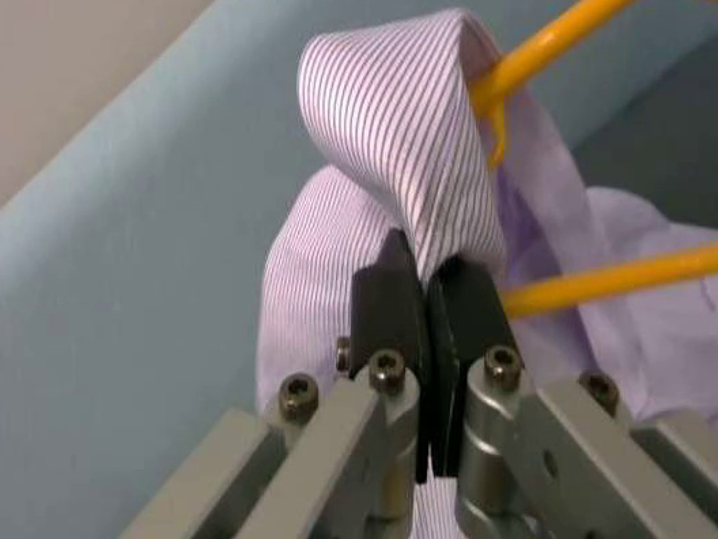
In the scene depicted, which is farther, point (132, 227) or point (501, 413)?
point (132, 227)

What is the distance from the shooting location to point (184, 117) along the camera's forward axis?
48.8cm

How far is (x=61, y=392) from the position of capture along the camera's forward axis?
579mm

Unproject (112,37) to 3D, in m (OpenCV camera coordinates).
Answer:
(-0.299, -0.211, 0.533)

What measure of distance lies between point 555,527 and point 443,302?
0.044 metres

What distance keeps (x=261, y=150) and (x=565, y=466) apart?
489mm

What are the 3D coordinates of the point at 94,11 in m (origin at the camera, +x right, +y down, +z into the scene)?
(-0.308, -0.225, 0.513)

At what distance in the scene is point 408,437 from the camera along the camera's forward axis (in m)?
0.092

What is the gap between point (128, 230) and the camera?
517 mm

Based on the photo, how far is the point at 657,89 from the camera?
24.17 inches

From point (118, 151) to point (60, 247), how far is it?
0.354 ft

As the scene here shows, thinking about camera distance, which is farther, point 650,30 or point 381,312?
point 650,30

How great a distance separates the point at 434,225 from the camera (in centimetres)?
11.7

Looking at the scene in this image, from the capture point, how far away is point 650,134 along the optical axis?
0.575 m

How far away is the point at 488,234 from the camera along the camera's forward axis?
0.396 feet

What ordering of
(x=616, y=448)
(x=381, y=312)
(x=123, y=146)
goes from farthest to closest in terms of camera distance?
(x=123, y=146)
(x=381, y=312)
(x=616, y=448)

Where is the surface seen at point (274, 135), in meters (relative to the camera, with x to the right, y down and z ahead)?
(-0.099, -0.118, 0.517)

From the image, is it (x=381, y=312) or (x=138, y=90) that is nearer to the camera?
(x=381, y=312)

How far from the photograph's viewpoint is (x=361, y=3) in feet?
1.585

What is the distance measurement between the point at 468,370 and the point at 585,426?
0.090 feet

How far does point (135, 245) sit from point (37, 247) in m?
0.105

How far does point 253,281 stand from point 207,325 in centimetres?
8.0

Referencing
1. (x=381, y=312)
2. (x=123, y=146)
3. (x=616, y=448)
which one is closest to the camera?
(x=616, y=448)
